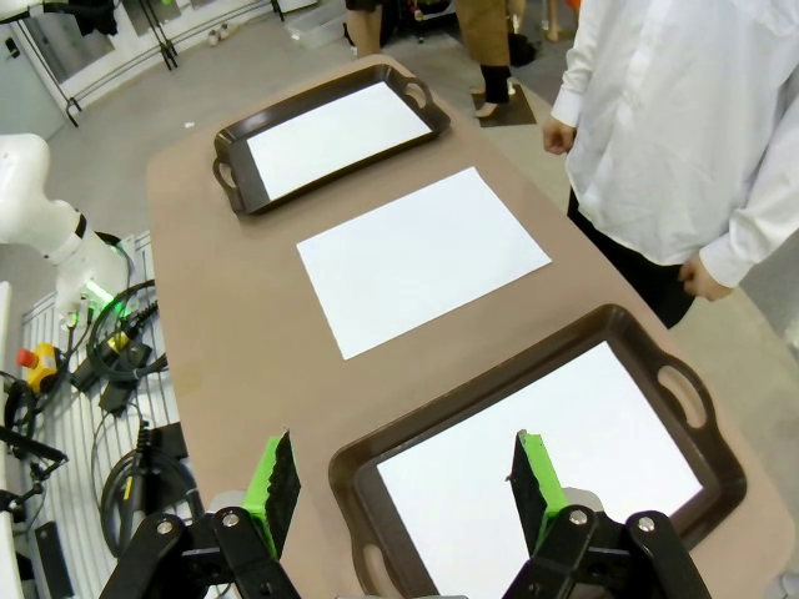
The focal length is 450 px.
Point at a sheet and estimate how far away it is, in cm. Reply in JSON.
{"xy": [423, 258], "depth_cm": 59.9}
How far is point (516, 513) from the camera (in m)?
0.417
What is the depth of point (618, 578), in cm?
8.2
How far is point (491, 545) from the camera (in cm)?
40.5
